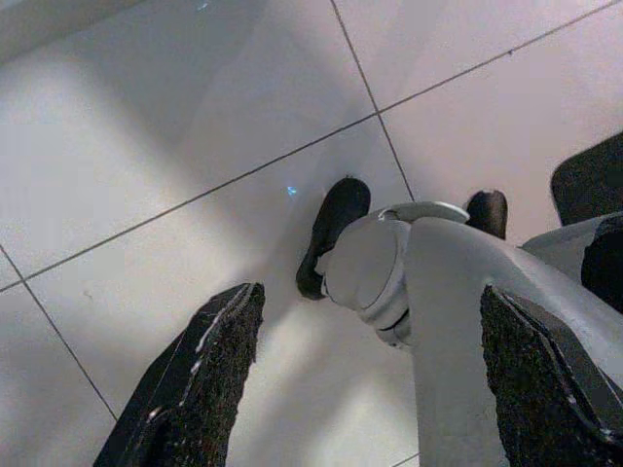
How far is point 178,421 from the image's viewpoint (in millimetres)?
67

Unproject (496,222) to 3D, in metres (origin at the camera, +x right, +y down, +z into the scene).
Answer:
(0.296, -0.017, 0.648)

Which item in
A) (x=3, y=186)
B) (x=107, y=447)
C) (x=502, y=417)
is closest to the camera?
(x=107, y=447)

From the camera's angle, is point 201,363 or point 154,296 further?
point 154,296

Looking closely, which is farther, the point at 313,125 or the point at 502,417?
the point at 313,125

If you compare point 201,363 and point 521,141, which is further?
point 521,141

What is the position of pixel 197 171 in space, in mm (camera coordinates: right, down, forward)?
(-177, -91, 595)

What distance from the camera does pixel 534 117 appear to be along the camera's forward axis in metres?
0.636

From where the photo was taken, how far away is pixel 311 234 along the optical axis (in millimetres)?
626

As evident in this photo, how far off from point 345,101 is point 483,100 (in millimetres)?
220

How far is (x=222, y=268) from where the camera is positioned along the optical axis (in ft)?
2.048

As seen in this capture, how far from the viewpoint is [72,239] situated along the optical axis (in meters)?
0.591

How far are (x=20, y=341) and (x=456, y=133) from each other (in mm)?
744

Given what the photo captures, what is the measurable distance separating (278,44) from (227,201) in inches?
9.56

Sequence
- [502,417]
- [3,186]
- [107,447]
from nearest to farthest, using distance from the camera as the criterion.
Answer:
[107,447], [502,417], [3,186]

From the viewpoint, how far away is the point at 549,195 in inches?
26.05

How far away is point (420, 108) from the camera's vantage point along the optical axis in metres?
0.614

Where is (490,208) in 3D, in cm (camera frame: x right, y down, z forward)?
(28.4, -3.9, 64.6)

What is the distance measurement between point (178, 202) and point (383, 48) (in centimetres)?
38.4

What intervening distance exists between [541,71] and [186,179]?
57.8 centimetres

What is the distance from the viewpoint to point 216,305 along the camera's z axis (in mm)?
99

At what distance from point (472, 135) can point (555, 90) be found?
0.501 feet

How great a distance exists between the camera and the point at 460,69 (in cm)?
61.0
